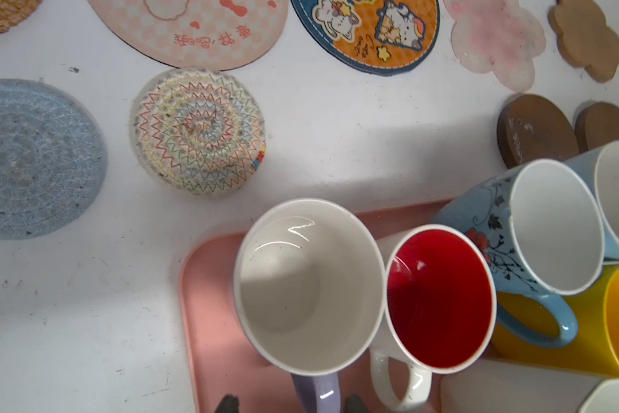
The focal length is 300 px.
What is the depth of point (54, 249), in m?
0.21
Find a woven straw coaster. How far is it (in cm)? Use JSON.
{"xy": [198, 131], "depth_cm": 24.5}
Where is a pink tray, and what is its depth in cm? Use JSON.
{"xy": [230, 368], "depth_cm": 22.2}
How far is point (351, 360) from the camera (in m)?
0.16
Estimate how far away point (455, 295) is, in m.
0.22
